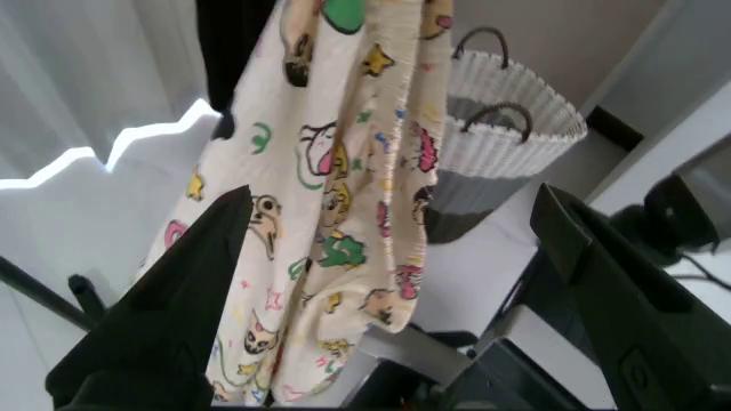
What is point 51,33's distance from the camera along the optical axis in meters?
0.873

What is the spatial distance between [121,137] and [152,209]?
0.935ft

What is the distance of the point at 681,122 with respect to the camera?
2.594ft

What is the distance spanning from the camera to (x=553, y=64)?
1467mm

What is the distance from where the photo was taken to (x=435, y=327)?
100.9 centimetres

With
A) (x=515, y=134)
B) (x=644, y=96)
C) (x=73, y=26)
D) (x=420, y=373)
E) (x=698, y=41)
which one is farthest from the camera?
(x=644, y=96)

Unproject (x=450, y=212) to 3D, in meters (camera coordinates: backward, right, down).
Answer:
(-1.006, 0.236, 0.019)

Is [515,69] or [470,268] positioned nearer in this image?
[515,69]

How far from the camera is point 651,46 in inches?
53.98

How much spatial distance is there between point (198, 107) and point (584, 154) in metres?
1.515

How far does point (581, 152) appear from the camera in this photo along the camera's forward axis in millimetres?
1539

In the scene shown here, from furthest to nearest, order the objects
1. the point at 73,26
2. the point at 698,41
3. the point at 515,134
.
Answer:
the point at 698,41 → the point at 73,26 → the point at 515,134

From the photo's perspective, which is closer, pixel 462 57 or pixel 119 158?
pixel 462 57

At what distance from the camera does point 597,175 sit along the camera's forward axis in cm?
148.2

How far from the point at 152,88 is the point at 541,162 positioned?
1137 mm

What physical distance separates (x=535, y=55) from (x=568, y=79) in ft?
0.532

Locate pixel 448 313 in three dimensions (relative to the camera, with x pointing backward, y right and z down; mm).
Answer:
(-1041, 239, 301)

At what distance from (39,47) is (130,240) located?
503mm

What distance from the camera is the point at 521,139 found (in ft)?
2.620

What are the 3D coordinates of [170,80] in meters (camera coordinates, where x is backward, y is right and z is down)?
(-1.169, -0.608, -0.397)

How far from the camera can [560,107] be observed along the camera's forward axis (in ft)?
3.097

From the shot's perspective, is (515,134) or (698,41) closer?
(515,134)

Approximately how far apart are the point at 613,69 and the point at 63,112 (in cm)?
177.3
